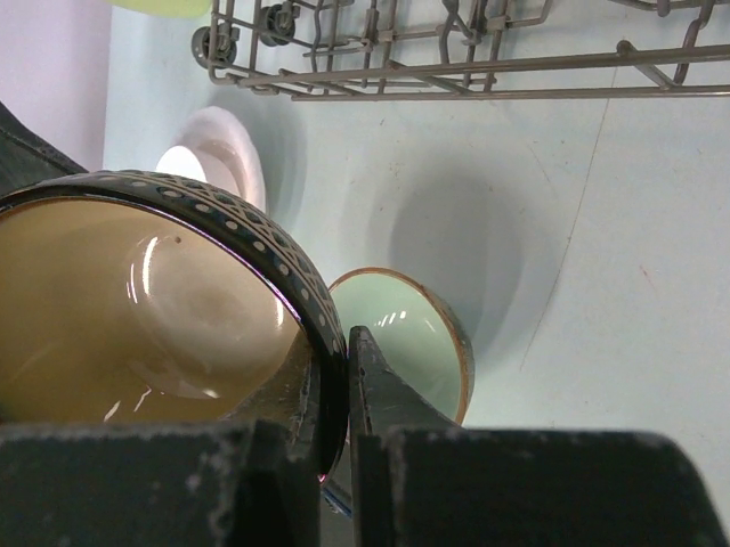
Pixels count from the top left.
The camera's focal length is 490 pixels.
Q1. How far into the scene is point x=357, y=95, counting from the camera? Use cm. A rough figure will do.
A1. 37 cm.

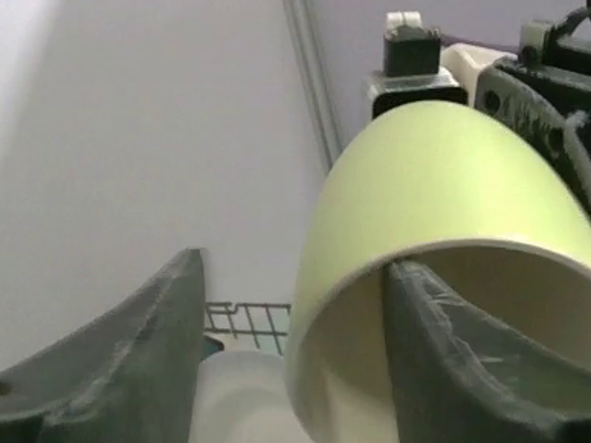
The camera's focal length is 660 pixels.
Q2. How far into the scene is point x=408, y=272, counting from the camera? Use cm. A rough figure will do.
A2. 12 cm.

